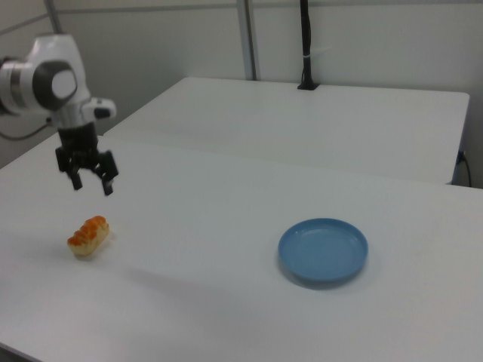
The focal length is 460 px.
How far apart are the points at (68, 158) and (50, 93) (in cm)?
25.9
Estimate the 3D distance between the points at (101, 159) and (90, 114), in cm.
9.7
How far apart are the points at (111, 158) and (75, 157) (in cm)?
8.2
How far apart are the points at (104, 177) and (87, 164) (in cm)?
4.5
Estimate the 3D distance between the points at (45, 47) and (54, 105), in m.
0.112
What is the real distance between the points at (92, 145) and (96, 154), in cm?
2.3
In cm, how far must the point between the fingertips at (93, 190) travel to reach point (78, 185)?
4.4
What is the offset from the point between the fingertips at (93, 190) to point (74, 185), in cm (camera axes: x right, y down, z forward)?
-4.7, -1.2, 0.4
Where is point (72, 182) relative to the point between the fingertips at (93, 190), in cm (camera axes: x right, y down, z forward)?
-5.0, -1.7, 0.3
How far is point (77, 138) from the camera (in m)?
0.953
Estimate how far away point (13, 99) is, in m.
0.816
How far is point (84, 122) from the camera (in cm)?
94.3
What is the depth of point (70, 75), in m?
0.862
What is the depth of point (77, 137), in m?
0.952
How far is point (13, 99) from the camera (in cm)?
81.6
